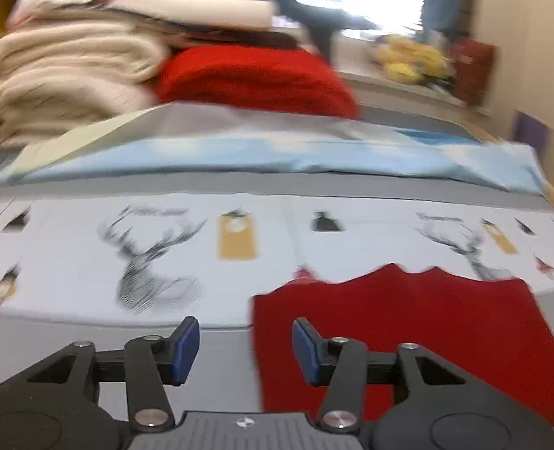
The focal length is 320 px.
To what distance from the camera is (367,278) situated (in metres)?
0.435

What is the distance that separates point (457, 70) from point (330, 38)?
92.2cm

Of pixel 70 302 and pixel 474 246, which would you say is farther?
pixel 474 246

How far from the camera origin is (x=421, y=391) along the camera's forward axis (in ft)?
0.216

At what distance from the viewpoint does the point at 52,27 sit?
1.987 ft

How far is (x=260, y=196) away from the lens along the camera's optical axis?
0.626 meters

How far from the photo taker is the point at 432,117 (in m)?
1.368

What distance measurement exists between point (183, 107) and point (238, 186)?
26.9cm

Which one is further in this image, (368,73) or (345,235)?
(368,73)

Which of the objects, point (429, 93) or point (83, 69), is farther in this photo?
point (429, 93)

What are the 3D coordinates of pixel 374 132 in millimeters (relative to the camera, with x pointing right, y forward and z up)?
(297, 914, 279)

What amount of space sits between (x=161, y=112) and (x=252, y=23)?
35.8cm

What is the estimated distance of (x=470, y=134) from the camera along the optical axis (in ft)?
4.280

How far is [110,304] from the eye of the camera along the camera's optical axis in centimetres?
37.7

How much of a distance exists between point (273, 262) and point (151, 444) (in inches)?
17.16

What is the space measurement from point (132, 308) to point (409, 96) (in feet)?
4.691

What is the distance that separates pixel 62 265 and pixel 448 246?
0.690 m

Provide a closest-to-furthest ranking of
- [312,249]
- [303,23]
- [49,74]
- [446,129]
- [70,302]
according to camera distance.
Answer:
[70,302] → [312,249] → [49,74] → [303,23] → [446,129]

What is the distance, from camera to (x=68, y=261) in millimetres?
426

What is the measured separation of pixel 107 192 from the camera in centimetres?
58.6

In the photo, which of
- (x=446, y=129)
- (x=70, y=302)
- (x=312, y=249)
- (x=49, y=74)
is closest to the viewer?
(x=70, y=302)

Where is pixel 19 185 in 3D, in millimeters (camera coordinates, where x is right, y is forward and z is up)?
(-604, 578, 107)

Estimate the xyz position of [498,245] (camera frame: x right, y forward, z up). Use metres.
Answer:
(0.502, 0.598, -0.035)
